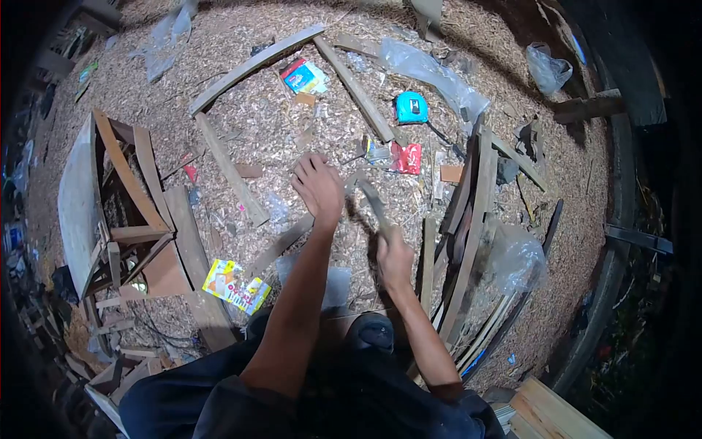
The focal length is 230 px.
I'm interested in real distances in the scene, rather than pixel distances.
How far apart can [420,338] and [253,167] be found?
1.549ft

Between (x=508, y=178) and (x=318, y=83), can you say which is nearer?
(x=318, y=83)

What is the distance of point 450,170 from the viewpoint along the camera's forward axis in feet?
1.605

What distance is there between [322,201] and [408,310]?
0.871 feet

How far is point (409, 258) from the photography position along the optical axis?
39.3cm

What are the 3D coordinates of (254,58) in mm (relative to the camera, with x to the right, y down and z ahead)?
(-201, -356, 373)

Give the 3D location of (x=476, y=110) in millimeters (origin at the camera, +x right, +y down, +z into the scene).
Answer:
(350, -294, 476)

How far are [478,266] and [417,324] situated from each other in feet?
0.706

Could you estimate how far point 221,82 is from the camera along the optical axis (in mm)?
366

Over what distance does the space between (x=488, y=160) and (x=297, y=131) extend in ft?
1.399

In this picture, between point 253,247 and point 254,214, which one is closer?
point 254,214

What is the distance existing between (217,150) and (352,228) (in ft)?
1.115

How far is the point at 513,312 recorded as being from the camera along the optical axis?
57.2cm

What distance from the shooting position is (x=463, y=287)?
464 mm

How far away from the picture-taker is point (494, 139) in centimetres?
47.5

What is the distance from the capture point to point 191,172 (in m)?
0.431

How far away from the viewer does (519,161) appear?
0.498m

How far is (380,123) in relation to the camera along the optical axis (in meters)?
0.434

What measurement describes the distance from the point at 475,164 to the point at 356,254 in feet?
1.177

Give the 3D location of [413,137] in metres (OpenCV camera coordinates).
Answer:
(0.156, -0.189, 0.475)
